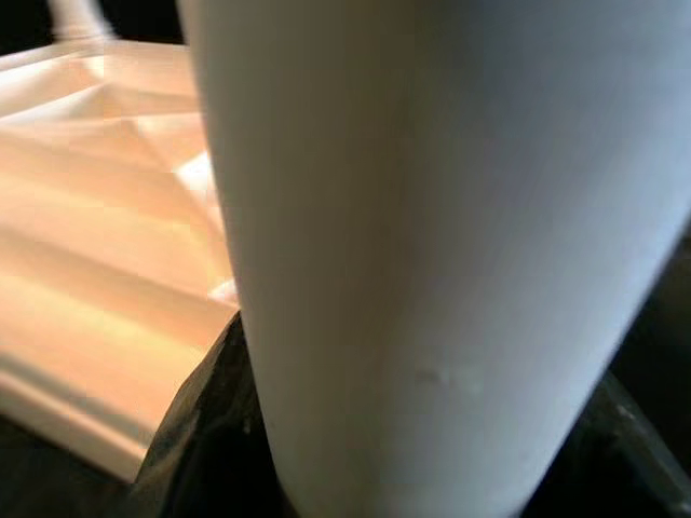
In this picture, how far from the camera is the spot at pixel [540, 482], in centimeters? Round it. around 6 cm
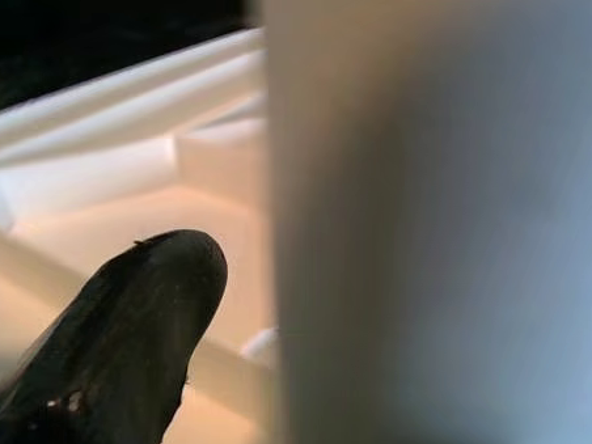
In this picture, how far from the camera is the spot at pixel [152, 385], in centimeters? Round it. around 8 cm
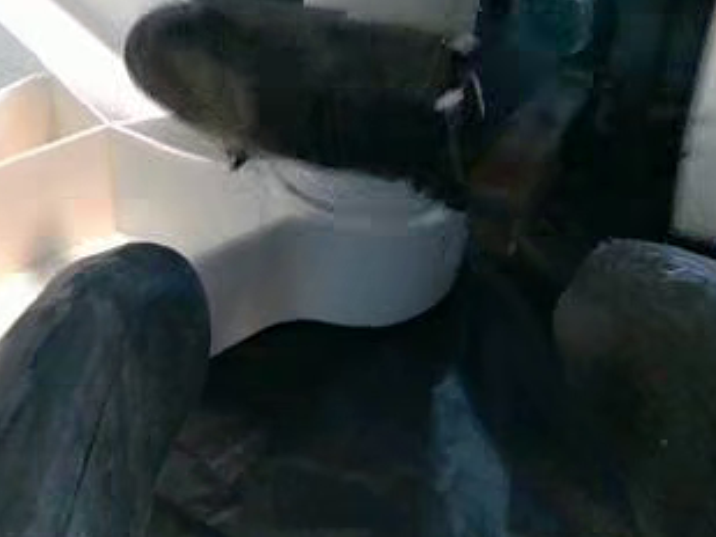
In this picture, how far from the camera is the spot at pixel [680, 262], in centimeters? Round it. around 9 cm
